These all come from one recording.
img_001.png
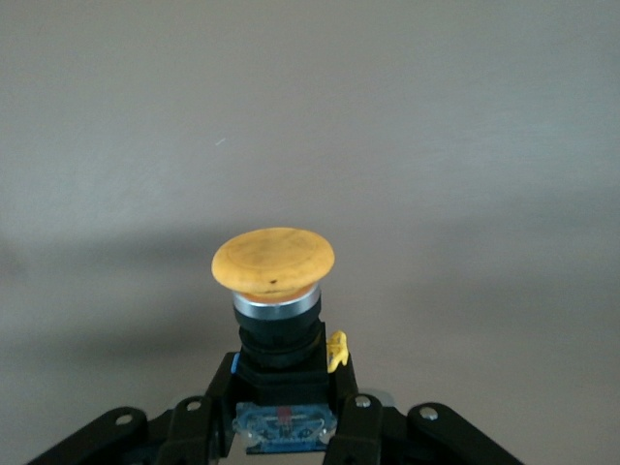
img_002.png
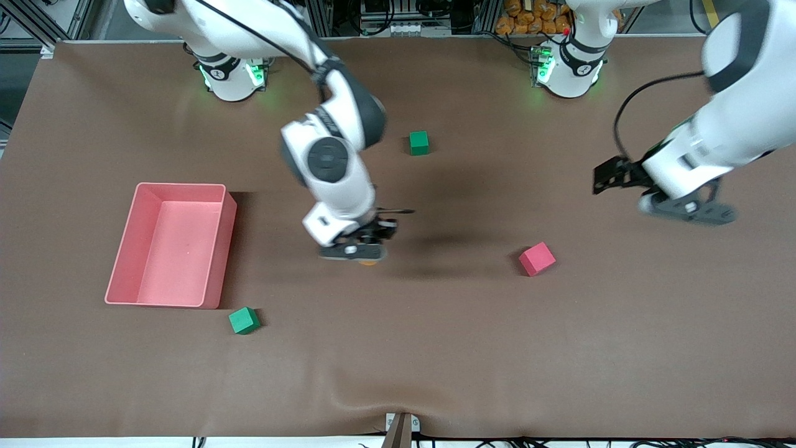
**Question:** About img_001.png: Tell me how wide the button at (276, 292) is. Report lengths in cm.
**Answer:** roughly 4.1 cm

